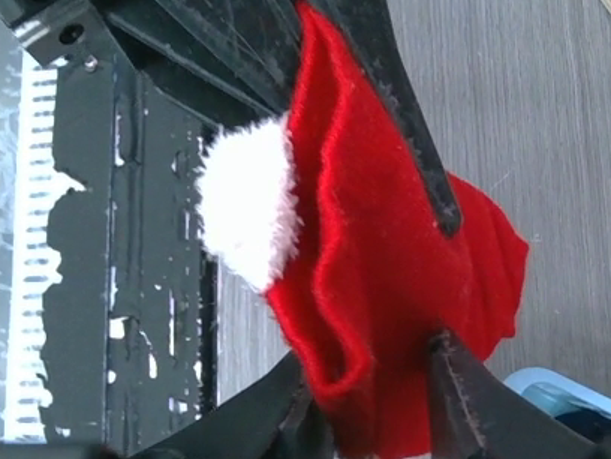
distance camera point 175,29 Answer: 0.135 m.
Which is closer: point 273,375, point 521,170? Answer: Point 273,375.
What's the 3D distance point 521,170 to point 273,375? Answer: 0.308 m.
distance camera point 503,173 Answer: 0.382 m.
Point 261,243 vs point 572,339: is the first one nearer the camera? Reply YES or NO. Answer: YES.
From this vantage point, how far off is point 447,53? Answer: 0.404 m.
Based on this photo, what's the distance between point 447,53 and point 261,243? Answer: 0.339 m.
